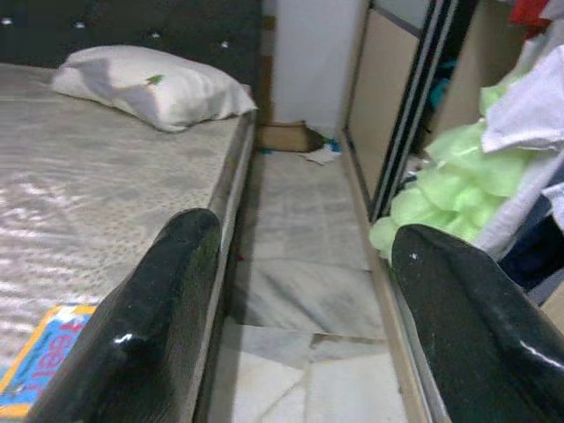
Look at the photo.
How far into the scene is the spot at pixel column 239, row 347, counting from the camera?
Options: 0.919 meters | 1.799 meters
0.919 meters
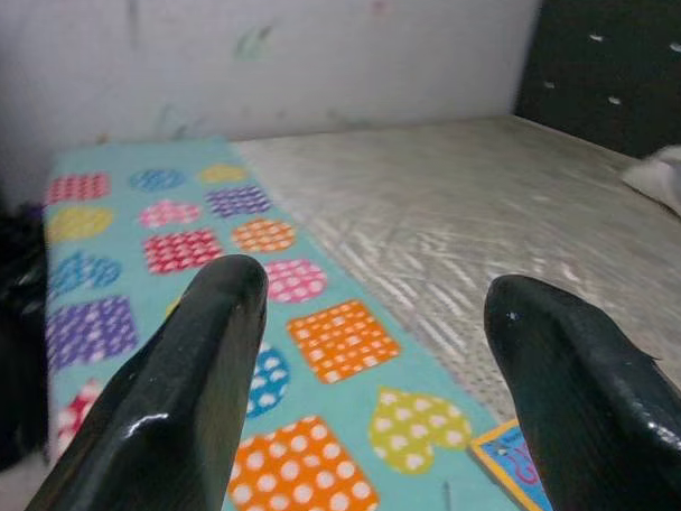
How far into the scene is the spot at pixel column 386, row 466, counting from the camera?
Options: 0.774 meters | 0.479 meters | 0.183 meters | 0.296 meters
0.479 meters
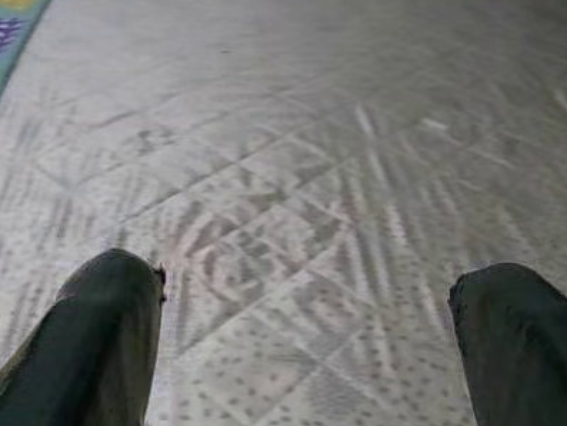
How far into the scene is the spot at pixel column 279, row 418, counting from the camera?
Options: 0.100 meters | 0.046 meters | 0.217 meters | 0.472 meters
0.472 meters
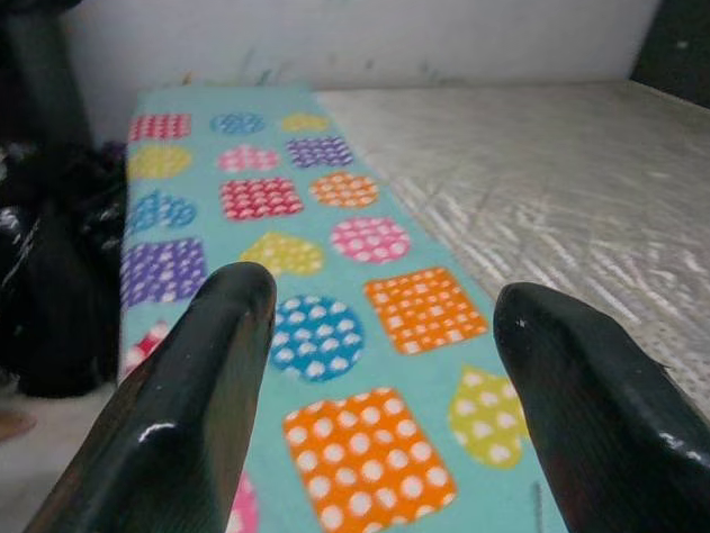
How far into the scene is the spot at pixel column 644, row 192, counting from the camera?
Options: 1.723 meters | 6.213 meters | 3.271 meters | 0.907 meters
0.907 meters
